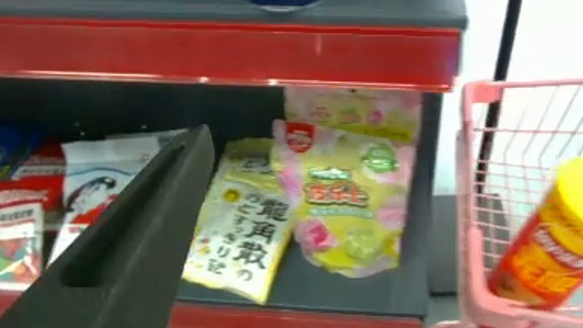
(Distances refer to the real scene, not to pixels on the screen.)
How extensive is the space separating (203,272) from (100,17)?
0.404 m

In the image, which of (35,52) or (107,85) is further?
(107,85)

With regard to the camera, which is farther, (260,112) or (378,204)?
(260,112)

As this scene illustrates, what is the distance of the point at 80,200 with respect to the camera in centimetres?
75.4

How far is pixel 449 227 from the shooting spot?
124.1 centimetres

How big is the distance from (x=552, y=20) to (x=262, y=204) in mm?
1906

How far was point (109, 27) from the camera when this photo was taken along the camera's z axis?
346 millimetres

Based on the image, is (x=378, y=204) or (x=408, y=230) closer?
(x=378, y=204)

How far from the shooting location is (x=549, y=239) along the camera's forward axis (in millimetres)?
352

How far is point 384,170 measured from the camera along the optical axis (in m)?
0.548

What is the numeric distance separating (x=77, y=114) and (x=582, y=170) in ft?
2.573

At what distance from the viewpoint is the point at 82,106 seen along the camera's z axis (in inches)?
33.96

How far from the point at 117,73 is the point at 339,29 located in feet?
0.510

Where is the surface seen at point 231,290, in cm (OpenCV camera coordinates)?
(-7.5, 16.7, 66.2)

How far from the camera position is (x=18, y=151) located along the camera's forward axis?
88.1cm

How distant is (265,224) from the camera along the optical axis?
705 millimetres

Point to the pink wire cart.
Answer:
(561, 85)

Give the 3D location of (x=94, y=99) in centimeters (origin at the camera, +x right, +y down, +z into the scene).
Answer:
(-31.3, -10.4, 84.7)
